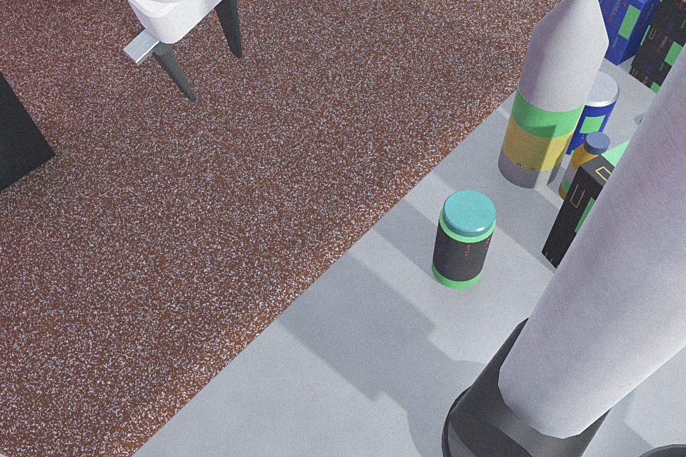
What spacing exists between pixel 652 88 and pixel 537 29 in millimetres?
386

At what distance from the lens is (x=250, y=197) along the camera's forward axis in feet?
6.79

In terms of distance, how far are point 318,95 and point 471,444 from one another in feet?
6.38

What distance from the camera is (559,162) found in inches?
33.01

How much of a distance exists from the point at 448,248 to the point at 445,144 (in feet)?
4.98

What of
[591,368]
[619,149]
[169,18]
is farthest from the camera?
[619,149]

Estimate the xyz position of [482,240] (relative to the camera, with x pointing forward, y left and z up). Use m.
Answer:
(0.686, -0.161, -0.014)

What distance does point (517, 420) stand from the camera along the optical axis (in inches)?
18.98

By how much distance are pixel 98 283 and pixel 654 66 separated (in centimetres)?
164.9

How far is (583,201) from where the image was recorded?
67.9 centimetres

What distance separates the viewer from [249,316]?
5.945 ft

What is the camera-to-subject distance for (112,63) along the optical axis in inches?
98.47

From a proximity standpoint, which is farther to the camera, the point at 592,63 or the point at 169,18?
the point at 592,63

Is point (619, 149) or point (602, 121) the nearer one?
point (619, 149)

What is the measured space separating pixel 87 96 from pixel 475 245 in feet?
7.04

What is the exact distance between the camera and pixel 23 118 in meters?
2.03

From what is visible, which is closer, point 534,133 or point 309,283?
point 534,133

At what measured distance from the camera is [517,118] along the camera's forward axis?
0.79m

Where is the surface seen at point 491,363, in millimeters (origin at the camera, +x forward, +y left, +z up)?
(547, -136, -124)

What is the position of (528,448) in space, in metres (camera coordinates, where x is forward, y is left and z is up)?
(0.470, -0.146, -0.174)

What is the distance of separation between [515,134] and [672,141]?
599 mm

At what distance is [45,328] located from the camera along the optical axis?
71.58 inches

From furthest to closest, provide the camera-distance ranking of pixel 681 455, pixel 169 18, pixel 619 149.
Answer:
pixel 619 149 > pixel 681 455 > pixel 169 18
